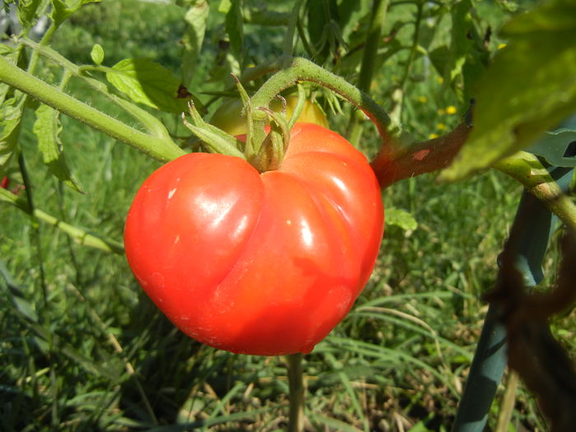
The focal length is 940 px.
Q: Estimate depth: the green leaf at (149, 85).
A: It's about 400 mm away.
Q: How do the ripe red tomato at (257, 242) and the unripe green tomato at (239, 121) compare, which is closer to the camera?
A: the ripe red tomato
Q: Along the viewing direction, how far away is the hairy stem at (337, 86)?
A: That's 357 mm.
